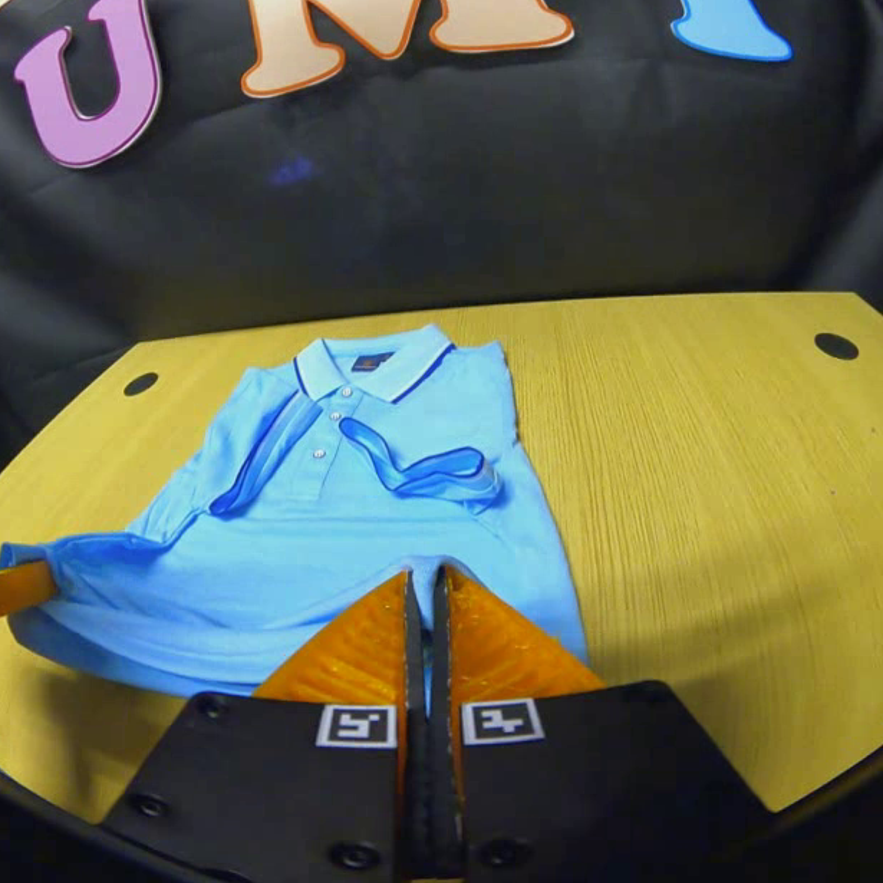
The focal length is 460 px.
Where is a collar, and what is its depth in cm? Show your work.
Pixel: (419, 345)
Edges: (298, 378), (440, 360)
Apparent size = √((440 − 298)² + (378 − 360)²) = 143 px
Actual size ≈ 15.1 cm
Depth = focal length × actual size ÷ apparent size = 460 × 15.1 ÷ 143 = 48.6 cm
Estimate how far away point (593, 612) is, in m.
0.21
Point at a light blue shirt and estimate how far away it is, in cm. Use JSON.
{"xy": [356, 478], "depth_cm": 33.1}
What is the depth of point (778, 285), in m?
0.47
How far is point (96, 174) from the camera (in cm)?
43.5
